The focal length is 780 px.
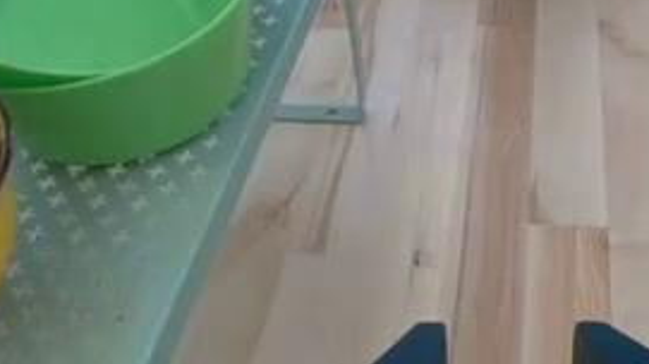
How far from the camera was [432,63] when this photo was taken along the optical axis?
0.531m

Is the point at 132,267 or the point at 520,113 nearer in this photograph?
the point at 132,267

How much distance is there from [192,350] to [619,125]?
28.0 cm

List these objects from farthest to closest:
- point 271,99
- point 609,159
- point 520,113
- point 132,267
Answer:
point 520,113 > point 609,159 > point 271,99 > point 132,267

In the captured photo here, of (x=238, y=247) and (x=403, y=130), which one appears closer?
(x=238, y=247)

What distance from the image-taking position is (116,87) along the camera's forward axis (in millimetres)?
262

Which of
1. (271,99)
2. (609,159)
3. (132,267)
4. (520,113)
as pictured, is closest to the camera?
(132,267)

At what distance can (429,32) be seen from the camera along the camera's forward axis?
1.834 ft

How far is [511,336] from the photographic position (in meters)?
0.370

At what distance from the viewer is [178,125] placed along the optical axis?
0.944 ft

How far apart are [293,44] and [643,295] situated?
0.689 ft

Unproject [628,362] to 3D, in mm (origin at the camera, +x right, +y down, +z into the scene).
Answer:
(35, 21, 85)

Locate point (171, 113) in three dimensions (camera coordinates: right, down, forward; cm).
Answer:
(-5.1, -2.3, 28.0)

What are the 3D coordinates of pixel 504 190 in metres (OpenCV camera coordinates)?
(0.104, 0.005, 0.438)

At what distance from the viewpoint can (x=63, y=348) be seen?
0.240 metres

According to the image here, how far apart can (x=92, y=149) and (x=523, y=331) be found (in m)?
0.213

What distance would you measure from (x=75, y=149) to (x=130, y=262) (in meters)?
0.052

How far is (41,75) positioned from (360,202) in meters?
0.225

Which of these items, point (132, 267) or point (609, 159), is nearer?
point (132, 267)

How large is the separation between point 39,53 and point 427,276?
0.211 metres

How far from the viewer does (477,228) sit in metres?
0.421

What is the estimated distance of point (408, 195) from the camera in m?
0.448

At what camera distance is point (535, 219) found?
16.52 inches
